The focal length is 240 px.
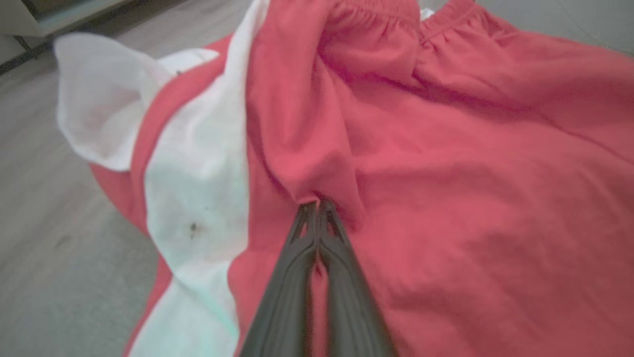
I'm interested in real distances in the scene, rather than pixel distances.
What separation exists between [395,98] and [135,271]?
0.15 m

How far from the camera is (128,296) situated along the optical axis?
0.11m

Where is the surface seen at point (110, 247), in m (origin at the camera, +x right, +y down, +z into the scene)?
(-0.110, 0.031, 0.125)

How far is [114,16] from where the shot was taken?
147.8 centimetres

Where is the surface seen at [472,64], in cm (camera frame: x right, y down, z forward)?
(8.2, -6.5, 12.4)

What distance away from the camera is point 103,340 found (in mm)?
96

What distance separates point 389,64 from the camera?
0.11 meters

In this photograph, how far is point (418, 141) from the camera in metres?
0.11

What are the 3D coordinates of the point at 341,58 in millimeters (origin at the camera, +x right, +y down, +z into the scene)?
(11, -59, 108)

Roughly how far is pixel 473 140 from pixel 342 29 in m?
0.08

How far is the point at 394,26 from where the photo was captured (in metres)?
0.11

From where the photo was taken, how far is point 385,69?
0.11 m

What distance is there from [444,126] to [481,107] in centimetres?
3.0

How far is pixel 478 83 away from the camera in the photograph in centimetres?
11.7

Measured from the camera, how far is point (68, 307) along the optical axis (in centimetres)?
11.0
